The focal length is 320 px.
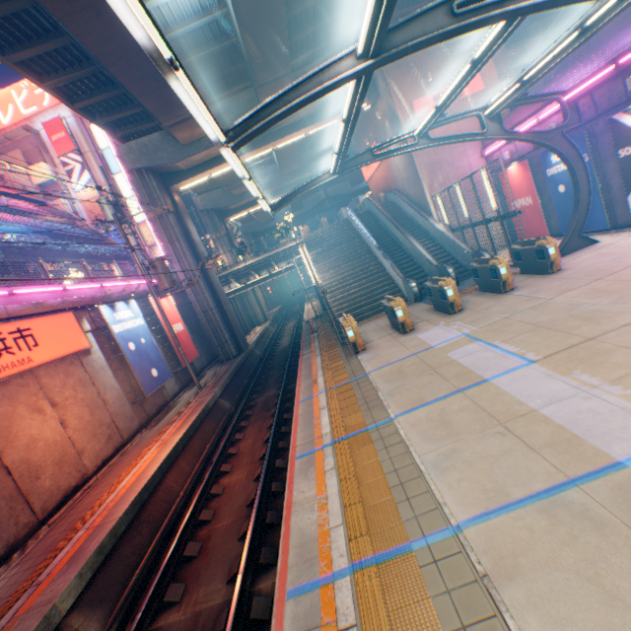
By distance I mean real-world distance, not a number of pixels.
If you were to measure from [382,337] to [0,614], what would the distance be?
1202 cm

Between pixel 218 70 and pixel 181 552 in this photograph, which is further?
pixel 218 70

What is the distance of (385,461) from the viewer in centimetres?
571

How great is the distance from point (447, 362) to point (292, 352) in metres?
14.3

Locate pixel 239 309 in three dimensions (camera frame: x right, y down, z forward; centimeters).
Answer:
(-820, -69, 3384)

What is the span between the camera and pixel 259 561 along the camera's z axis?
20.0 ft

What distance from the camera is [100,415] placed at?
11805 mm

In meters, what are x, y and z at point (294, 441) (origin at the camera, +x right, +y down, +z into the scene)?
(-0.52, 3.09, 7.76)

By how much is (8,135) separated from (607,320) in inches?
2299

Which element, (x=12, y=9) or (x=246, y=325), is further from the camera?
(x=246, y=325)

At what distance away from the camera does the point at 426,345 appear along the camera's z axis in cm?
1012

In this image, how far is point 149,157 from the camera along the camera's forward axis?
19969 mm

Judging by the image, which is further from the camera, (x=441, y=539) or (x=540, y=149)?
(x=540, y=149)

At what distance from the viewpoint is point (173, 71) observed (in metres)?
3.81

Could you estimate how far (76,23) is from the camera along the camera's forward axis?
10234mm

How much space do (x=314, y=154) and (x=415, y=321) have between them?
26969 millimetres

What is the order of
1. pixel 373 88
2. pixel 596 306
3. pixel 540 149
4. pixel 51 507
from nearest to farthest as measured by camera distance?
1. pixel 596 306
2. pixel 51 507
3. pixel 540 149
4. pixel 373 88

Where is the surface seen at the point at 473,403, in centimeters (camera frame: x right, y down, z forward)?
(313, 175, 624)

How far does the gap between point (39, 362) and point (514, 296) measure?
16150 millimetres

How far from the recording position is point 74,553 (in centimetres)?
693

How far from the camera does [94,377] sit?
1227 cm

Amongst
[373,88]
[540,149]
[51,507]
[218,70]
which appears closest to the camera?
[51,507]

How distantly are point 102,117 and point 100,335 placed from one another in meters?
12.5
